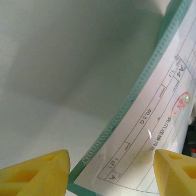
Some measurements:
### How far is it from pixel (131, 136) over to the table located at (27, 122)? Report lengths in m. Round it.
0.12

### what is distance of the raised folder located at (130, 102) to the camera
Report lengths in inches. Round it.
4

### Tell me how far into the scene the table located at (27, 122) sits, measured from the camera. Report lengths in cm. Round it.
17

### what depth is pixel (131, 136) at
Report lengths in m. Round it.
0.09

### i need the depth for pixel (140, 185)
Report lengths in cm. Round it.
10

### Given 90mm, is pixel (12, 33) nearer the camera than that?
no

